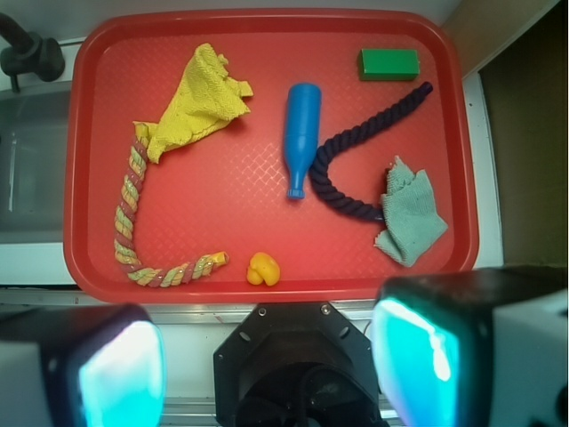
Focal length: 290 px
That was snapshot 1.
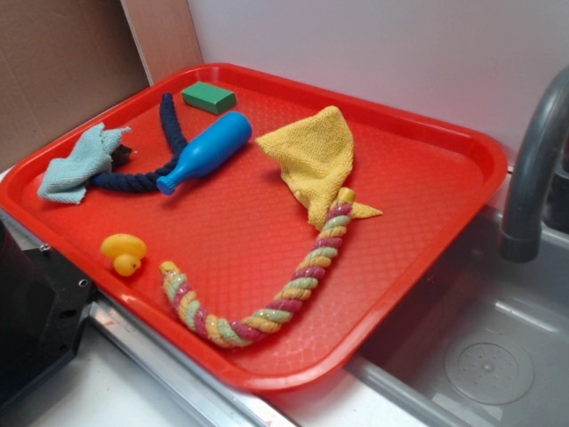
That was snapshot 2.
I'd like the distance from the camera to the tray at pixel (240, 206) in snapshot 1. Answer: Along the camera's viewing axis, the tray at pixel (240, 206) in snapshot 1 is 27.8 cm out.
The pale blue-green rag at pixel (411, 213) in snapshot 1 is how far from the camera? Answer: Relative to the camera, the pale blue-green rag at pixel (411, 213) in snapshot 1 sits at a depth of 26.8 cm.
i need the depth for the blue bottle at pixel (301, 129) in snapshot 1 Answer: Seen from the camera, the blue bottle at pixel (301, 129) in snapshot 1 lies at a depth of 26.0 cm.
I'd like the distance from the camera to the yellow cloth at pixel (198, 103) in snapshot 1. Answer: The scene depth at the yellow cloth at pixel (198, 103) in snapshot 1 is 27.1 cm.
